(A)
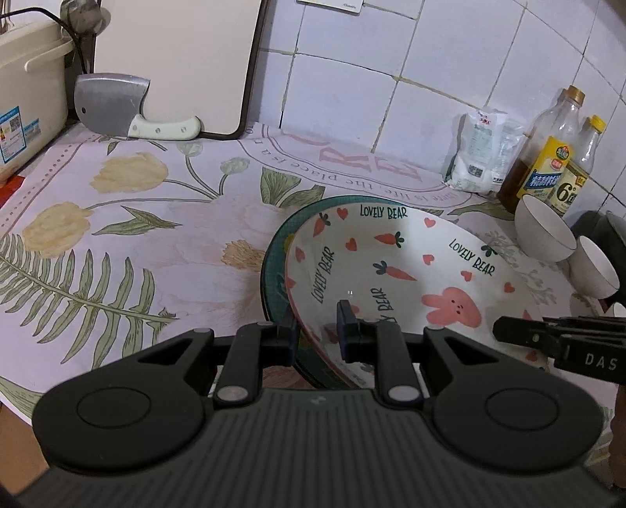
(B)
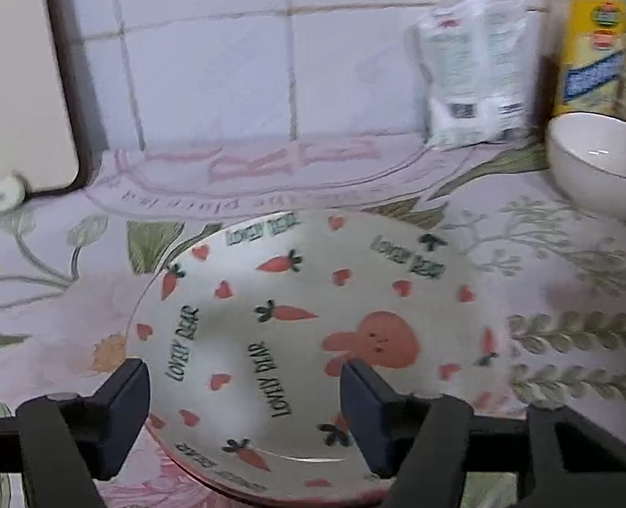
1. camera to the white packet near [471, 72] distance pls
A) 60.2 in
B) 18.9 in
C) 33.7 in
B
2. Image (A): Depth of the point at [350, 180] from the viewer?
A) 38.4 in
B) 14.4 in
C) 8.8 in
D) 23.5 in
B
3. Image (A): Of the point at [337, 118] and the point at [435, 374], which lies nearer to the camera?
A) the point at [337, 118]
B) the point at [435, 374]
B
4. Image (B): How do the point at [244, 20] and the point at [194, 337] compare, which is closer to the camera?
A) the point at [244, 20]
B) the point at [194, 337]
B
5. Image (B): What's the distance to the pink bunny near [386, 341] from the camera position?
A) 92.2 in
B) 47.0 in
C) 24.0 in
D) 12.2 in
D
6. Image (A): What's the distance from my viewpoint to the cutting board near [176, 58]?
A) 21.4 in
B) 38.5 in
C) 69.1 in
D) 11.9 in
D
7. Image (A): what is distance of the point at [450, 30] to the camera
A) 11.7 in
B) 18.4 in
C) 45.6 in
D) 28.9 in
A
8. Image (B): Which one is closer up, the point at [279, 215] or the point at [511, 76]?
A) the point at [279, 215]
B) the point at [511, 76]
A
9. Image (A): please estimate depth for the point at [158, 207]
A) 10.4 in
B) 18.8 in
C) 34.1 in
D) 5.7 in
A
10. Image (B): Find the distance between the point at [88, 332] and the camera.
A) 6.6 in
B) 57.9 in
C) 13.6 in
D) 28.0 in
C
